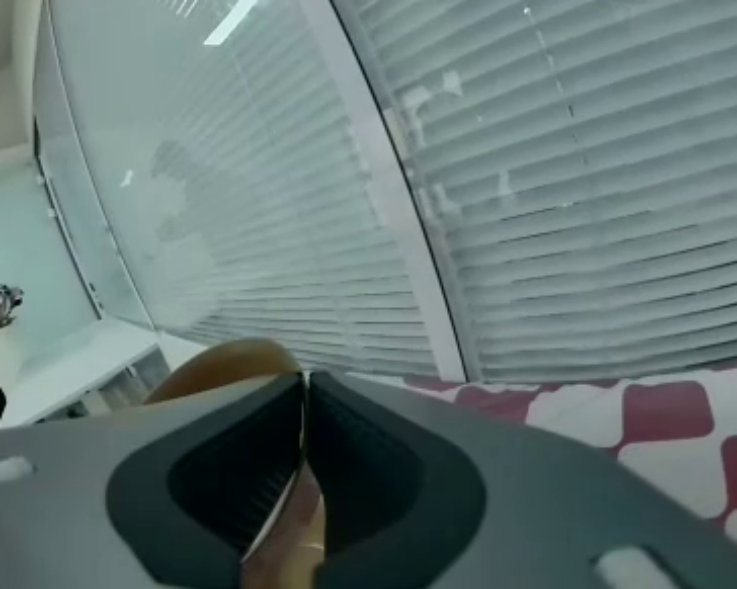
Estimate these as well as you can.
> At what distance from the camera does the spot at (484, 312) appear?
about 33.1 centimeters
> At what distance from the camera does the spot at (114, 288) appear?
about 109.2 centimeters
> At what distance from the camera does the spot at (37, 217) appear?
about 162.4 centimeters
> At what distance from the camera does the spot at (254, 322) appear?
about 57.4 centimeters
> At what distance from the camera does the spot at (545, 318) appear?
about 30.3 centimeters
> At what distance from the camera does the spot at (545, 409) appear?
about 27.6 centimeters
